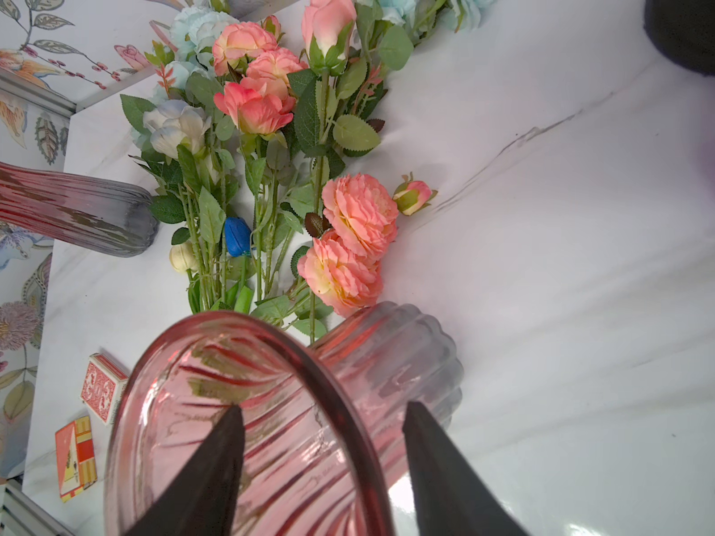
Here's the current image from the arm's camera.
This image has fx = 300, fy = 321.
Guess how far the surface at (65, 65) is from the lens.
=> I'd say 495mm.
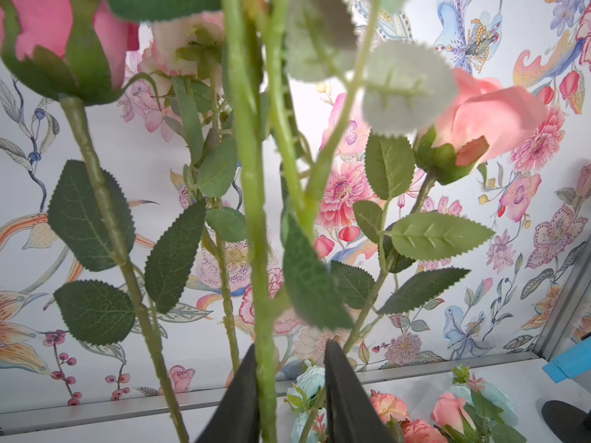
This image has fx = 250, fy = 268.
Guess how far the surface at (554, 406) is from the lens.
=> I'd say 494mm.
